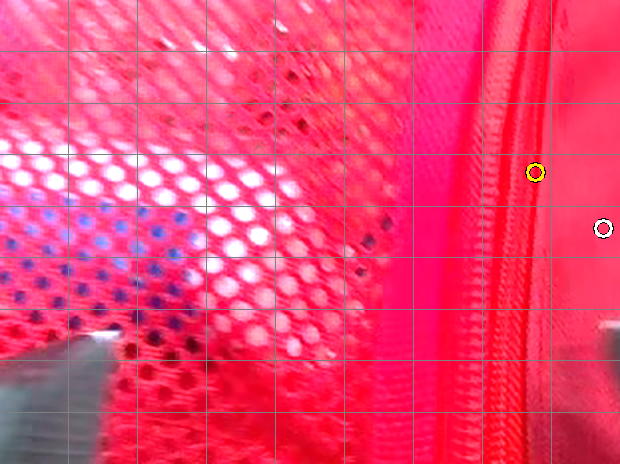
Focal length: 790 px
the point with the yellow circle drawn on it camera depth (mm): 121
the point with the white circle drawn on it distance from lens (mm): 124
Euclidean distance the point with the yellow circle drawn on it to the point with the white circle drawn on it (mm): 14
